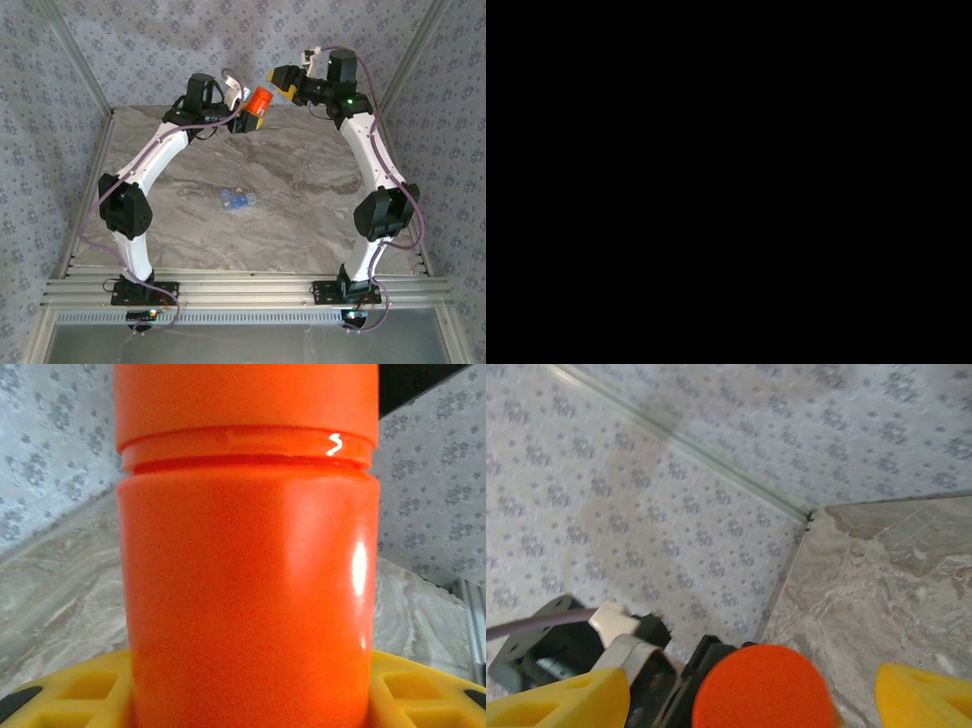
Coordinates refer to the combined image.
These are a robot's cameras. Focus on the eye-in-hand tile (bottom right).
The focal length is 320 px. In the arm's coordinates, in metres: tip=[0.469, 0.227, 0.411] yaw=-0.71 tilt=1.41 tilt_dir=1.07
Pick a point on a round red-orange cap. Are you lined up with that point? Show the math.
Round red-orange cap: pixel (763, 703)
Spot straight below the gripper: (820, 705)
Offset right in the image ≈ -0.014 m
Offset up in the image ≈ 0.002 m
Image right, in the arm's axes = (cos(yaw), sin(yaw)) = (cos(-0.71), sin(-0.71)) = (0.758, -0.652)
Image up, in the arm's axes = (-sin(yaw), cos(yaw)) = (0.652, 0.758)
Move = offset right · image right + offset up · image up = -0.014 · (0.758, -0.652) + 0.002 · (0.652, 0.758) = (-0.009, 0.011) m
New position = tip + move = (0.469, 0.227) + (-0.009, 0.011) = (0.460, 0.238) m
Length of the move = √((-0.009)² + 0.011²) = 0.014 m
Lined up (within 0.02 m)? 0.014 < 0.02, so yes
